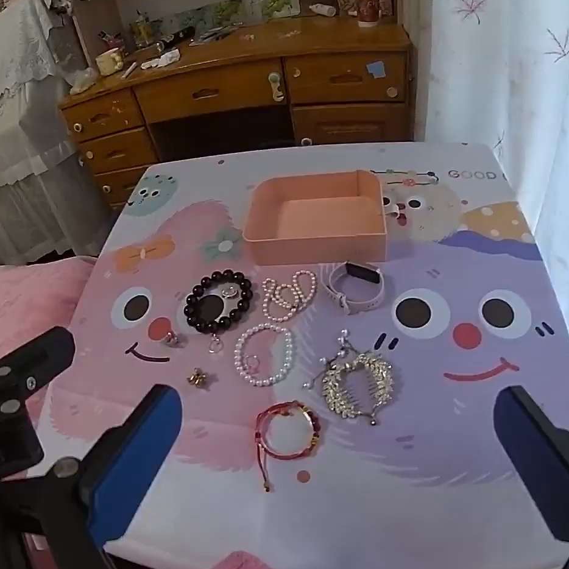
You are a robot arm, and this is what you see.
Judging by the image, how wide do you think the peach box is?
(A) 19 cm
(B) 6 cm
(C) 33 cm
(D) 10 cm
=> A
